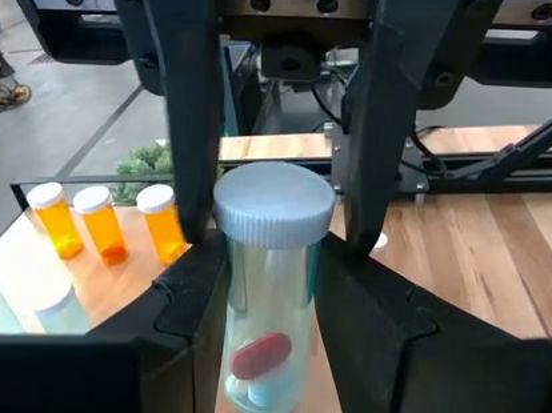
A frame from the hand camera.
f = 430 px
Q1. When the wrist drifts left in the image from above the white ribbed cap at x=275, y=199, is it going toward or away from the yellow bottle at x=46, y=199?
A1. toward

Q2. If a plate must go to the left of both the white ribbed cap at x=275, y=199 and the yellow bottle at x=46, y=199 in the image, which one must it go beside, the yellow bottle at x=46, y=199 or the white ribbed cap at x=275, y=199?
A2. the yellow bottle

